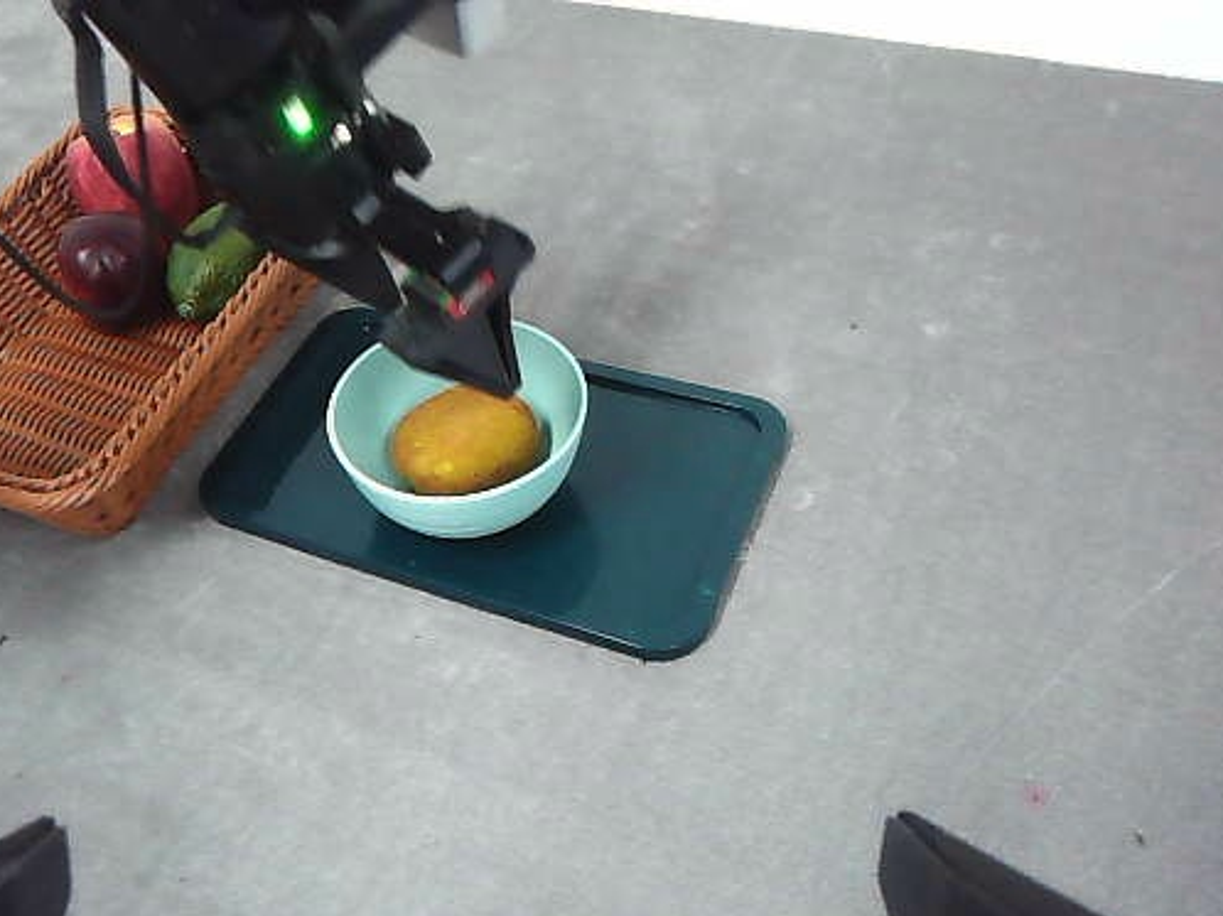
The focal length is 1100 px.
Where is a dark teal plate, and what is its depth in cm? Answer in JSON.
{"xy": [654, 526], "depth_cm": 52.2}
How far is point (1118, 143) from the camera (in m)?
0.663
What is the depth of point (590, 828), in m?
0.440
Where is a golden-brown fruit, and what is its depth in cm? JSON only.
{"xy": [470, 443], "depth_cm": 50.5}
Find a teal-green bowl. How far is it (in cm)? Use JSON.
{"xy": [369, 458], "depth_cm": 51.8}
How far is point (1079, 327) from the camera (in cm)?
57.6
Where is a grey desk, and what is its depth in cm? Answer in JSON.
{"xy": [1042, 367], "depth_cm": 56.3}
